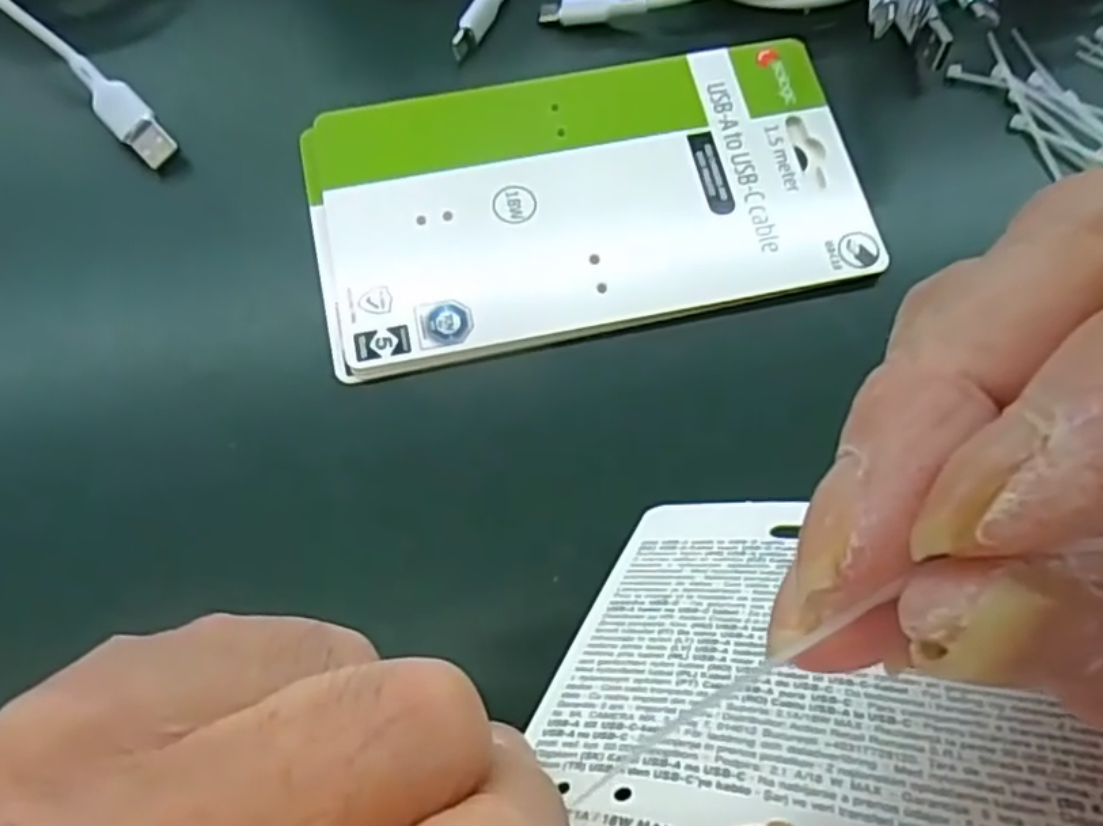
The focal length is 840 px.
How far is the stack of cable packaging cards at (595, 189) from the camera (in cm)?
28.4
